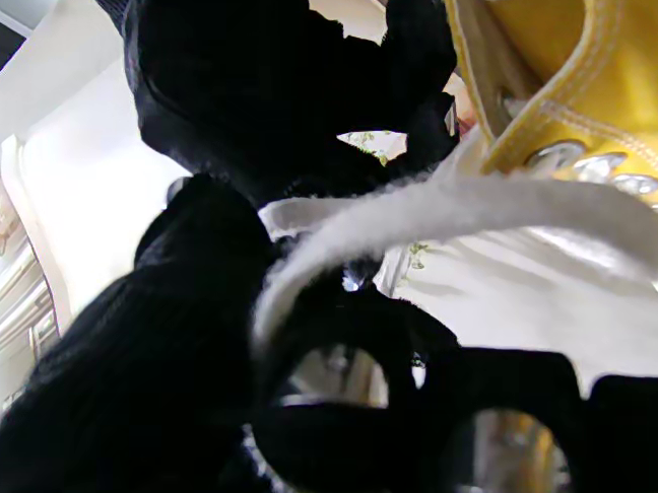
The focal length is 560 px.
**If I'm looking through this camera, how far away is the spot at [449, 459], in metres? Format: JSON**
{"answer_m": 0.080}

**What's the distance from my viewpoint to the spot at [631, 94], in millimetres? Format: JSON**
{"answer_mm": 93}

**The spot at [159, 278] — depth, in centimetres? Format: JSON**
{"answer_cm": 9.9}

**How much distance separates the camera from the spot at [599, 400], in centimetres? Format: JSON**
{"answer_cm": 8.6}

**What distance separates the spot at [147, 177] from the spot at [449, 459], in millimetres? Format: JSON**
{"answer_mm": 669}

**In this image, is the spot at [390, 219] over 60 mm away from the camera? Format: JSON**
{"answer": true}

